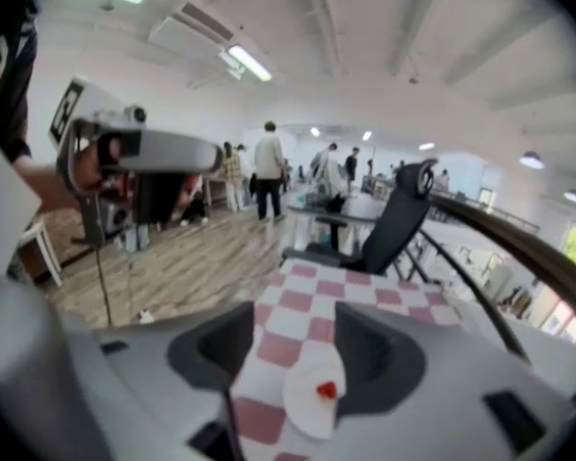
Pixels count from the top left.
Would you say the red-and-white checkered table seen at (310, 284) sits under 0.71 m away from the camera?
yes
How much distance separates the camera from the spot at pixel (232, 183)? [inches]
Approximately 138.6 in.
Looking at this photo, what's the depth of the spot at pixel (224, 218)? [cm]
331.5 cm from the camera.
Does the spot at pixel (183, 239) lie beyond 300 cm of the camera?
no
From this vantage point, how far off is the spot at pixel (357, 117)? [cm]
It's 310.7 cm away.
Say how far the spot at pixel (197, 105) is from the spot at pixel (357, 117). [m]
roughly 4.040 m
